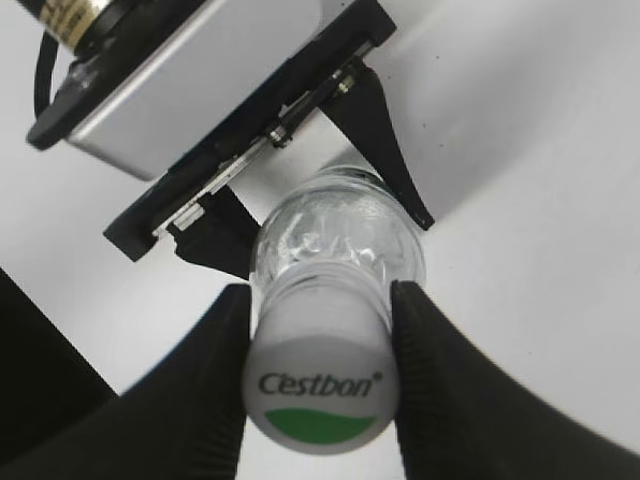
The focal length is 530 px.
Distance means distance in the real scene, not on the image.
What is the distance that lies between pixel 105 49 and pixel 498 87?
184mm

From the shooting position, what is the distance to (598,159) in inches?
9.94

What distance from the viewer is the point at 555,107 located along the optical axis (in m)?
0.25

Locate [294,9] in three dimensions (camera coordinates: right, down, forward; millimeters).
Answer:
(-6, -56, 126)

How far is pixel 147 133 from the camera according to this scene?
0.13m

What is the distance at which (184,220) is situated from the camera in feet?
0.72

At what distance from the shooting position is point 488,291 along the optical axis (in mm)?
279

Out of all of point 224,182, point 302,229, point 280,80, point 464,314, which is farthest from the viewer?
point 464,314

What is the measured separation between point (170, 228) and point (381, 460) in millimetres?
190

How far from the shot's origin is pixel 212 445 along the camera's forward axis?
0.08 metres

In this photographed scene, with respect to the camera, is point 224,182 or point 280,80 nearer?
point 280,80

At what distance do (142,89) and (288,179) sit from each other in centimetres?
15.9

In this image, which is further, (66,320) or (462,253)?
(66,320)

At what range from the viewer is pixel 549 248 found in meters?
0.27

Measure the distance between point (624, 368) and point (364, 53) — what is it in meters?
0.21

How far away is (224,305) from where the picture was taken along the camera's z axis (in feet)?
0.35

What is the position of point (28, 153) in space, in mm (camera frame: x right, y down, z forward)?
(-166, -50, 303)

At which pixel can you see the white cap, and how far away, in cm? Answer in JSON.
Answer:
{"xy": [322, 380], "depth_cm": 10.1}
